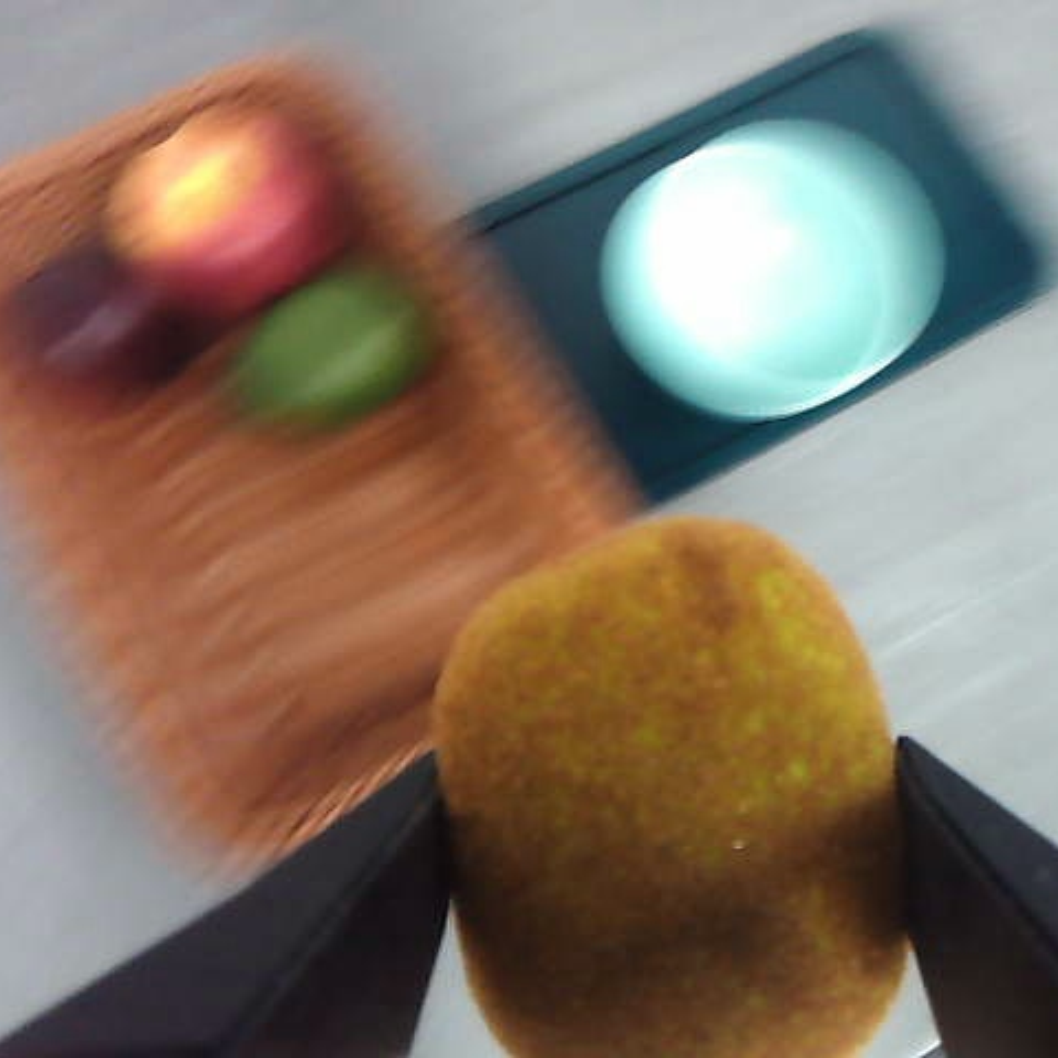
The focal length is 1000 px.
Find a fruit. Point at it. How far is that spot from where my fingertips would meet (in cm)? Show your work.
Where the fingertips would meet: pixel (686, 771), depth ≈ 12.3 cm
Fruit: pixel (666, 801), depth ≈ 9.9 cm
Ahead = object depth − fingertip depth = 9.9 − 12.3 = -2.4 cm
Right of the fingertips ≈ -0.2 cm
Down from the fingertips ≈ -0.3 cm
Total distance = √(ahead² + right² + down²) = √((-2.4)² + (-0.2)² + (-0.3)²) = 2.4 cm
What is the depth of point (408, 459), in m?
0.434
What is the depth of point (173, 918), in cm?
40.0
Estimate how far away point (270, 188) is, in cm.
38.4
